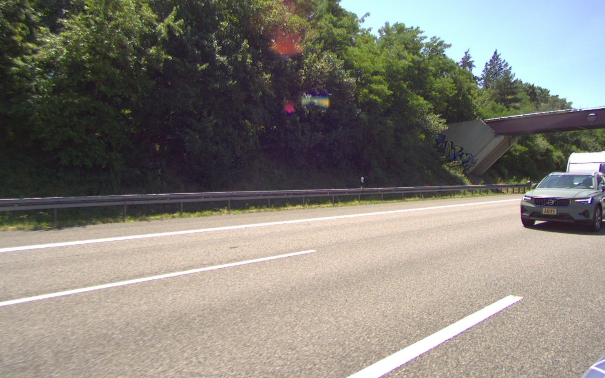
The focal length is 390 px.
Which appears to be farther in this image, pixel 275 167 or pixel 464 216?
pixel 275 167

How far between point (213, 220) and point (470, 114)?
4067 cm

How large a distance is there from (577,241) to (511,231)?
1845 millimetres

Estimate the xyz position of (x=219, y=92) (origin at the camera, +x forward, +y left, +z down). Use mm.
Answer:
(19614, 4258, -4765)

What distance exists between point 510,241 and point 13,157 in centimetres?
1734

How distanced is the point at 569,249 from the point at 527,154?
44.3 metres

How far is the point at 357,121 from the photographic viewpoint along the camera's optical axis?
2524 cm

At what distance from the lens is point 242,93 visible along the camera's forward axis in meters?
19.5

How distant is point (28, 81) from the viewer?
1411 cm

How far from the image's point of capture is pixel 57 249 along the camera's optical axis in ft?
24.8

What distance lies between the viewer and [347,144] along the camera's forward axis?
84.3 ft

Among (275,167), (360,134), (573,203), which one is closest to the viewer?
(573,203)

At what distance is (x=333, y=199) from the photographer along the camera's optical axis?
22193 millimetres

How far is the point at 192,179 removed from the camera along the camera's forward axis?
18834mm

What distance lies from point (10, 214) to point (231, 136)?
9699 mm

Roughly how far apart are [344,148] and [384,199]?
20.0ft

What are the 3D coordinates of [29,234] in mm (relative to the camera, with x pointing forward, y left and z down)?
(9206, 6550, 1043)

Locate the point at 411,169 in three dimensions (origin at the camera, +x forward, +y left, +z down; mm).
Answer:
(33199, -9188, -1617)

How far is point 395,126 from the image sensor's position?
30.5 m

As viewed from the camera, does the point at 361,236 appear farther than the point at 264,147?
No

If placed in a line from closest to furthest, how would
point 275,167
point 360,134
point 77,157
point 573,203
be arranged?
point 573,203, point 77,157, point 275,167, point 360,134

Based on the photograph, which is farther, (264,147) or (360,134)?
(360,134)

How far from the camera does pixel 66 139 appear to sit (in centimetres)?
1746
